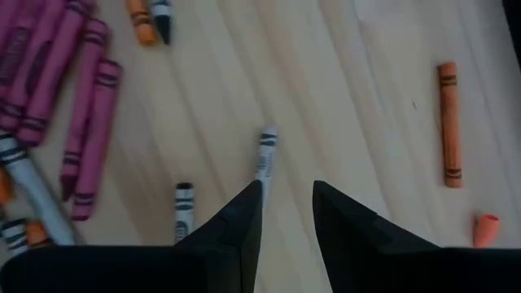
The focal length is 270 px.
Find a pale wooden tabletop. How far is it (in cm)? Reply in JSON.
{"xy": [350, 97], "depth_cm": 15.9}
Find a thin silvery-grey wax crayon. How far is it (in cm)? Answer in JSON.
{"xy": [264, 156], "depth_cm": 15.1}
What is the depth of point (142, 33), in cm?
13.3
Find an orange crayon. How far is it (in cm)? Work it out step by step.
Position in the image: (448, 123)
Opposite edges: (446, 63), (454, 187)
Span in pixels = sqrt((454 - 446)^2 + (187 - 63)^2) = 124 px
Actual span: about 8.1 cm
Distance = focal length * actual span / span in pixels = 270 * 8.1 / 124 = 17.6 cm
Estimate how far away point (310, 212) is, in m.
0.157
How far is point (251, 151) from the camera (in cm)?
15.0
